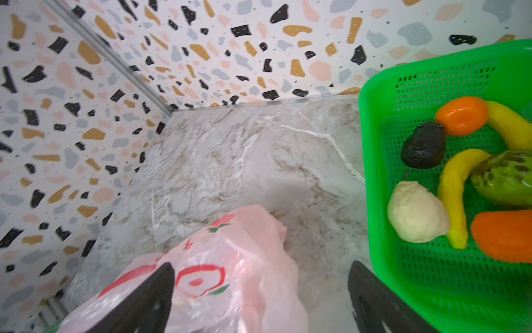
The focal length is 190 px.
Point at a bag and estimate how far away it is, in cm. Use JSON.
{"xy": [235, 286], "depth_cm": 22.4}
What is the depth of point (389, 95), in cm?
36.3
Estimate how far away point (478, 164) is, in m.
0.27
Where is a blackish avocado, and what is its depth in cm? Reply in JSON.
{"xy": [424, 146], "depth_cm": 29.9}
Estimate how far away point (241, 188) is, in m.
0.48
